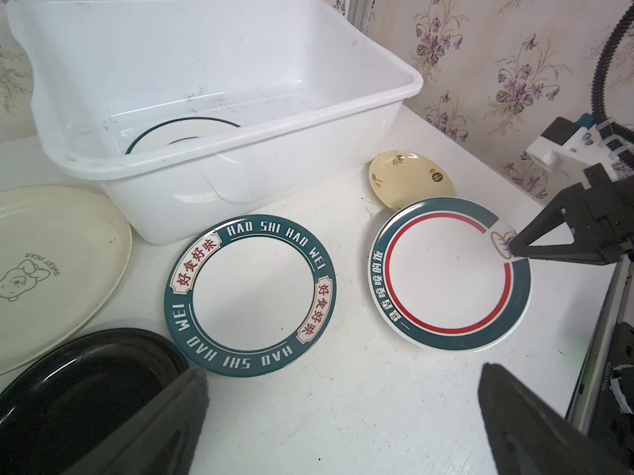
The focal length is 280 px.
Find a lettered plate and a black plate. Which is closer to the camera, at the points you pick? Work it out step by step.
Lettered plate: at (252, 283), depth ≈ 32.5 cm
Black plate: at (88, 384), depth ≈ 24.2 cm
Compare the depths: 24.2 < 32.5
Answer: black plate
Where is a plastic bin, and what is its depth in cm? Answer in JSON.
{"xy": [263, 63], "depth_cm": 53.7}
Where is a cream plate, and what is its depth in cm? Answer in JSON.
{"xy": [408, 179], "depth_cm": 49.3}
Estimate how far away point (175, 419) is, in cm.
7.7
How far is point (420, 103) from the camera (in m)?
0.714
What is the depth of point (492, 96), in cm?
59.4
